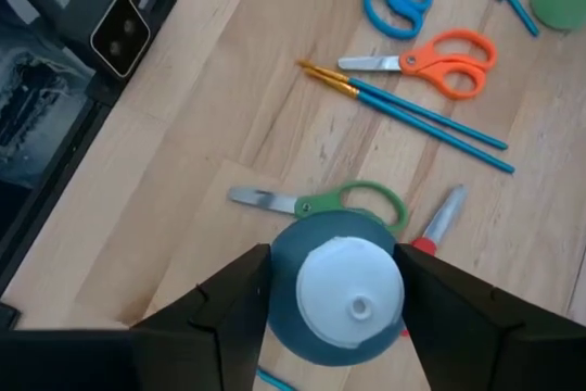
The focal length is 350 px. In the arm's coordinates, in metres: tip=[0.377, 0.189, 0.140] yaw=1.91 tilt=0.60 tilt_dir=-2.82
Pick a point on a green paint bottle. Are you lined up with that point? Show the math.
Green paint bottle: at (553, 17)
Going straight down, the gripper lands at: (331, 256)
Offset right in the picture ≈ 0.194 m
Offset up in the picture ≈ 0.196 m
Picture right, in the arm's axes = (cos(yaw), sin(yaw)) = (cos(1.91), sin(1.91)) = (-0.333, 0.943)
Picture up, in the arm's axes = (-sin(yaw), cos(yaw)) = (-0.943, -0.333)
Move = offset right × picture right + offset up × picture up = 0.194 × (-0.333, 0.943) + 0.196 × (-0.943, -0.333) = (-0.249, 0.118) m
Goal = tip + move = (0.377, 0.189) + (-0.249, 0.118) = (0.128, 0.307) m
Length of the move = √((-0.249)² + 0.118²) = 0.276 m
Lined up (within 0.02 m)? 0.276 ≥ 0.02, so no
